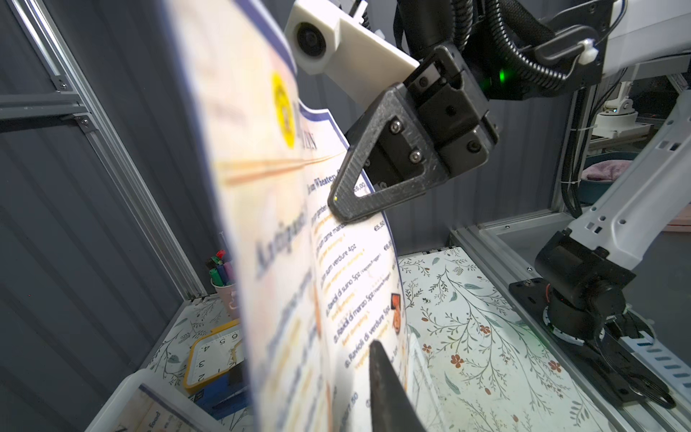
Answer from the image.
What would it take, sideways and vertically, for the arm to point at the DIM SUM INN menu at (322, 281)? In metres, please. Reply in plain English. 0.010 meters left and 0.018 meters up should do it.
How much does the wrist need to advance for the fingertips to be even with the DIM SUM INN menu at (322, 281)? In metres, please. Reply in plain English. It's 0.018 meters.
